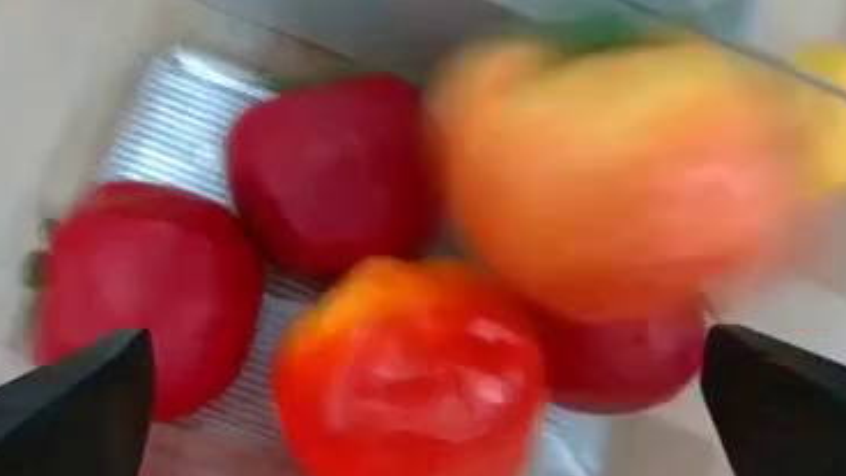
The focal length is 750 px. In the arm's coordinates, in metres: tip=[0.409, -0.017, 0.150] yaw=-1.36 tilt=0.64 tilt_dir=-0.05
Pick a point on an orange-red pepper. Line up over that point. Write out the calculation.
Orange-red pepper: at (408, 369)
Spot straight below the gripper: (345, 394)
Error right in the picture ≈ 0.015 m
Error up in the picture ≈ 0.006 m
Picture right, in the arm's axes = (cos(yaw), sin(yaw)) = (cos(-1.36), sin(-1.36)) = (0.209, -0.978)
Picture up, in the arm's axes = (-sin(yaw), cos(yaw)) = (0.978, 0.209)
Move = error right · picture right + error up · picture up = 0.015 · (0.209, -0.978) + 0.006 · (0.978, 0.209) = (0.009, -0.013) m
Goal = tip + move = (0.409, -0.017) + (0.009, -0.013) = (0.418, -0.030) m
Distance to move = √(0.009² + (-0.013)²) = 0.016 m
Already lined up (within 0.02 m)? 0.016 < 0.02, so yes
